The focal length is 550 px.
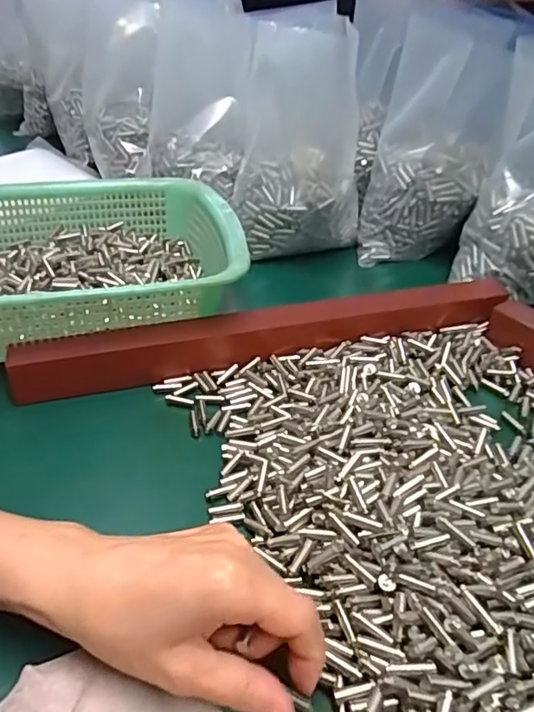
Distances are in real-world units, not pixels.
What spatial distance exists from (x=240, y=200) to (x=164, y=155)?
0.336ft

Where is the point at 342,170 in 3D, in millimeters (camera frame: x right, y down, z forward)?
(73, -188, 548)

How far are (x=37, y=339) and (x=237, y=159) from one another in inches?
12.78

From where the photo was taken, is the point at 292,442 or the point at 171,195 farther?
the point at 171,195

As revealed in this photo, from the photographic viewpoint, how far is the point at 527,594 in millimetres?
292

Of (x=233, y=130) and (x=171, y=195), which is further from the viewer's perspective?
(x=233, y=130)

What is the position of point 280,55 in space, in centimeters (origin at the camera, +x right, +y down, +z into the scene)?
(1.1, -28.2, 49.6)

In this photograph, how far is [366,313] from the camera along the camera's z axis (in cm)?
44.1

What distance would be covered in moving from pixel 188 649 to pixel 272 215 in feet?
1.30

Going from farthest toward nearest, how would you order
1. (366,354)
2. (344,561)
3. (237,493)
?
(366,354), (237,493), (344,561)

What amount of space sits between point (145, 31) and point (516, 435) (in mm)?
613

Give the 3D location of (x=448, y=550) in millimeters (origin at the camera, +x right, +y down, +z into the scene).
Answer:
(89, 96, 294)

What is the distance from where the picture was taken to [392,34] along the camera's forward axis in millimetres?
544

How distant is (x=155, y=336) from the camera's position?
39.9 cm

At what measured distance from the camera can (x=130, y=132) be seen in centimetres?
64.3

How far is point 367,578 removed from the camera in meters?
0.29

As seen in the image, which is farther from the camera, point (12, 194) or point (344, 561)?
point (12, 194)

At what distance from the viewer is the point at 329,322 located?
0.43 metres

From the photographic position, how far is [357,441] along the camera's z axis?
352 mm

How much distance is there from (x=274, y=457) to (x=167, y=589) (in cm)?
13.1

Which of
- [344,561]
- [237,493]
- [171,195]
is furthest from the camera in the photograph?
[171,195]

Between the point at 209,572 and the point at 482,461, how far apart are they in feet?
0.68

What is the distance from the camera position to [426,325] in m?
0.47
